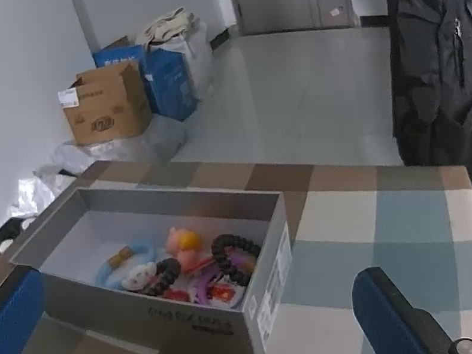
| width of the box at (x=105, y=106) | 29 centimetres |
| the black backpack-the box at (x=105, y=106) closer to camera | the black backpack |
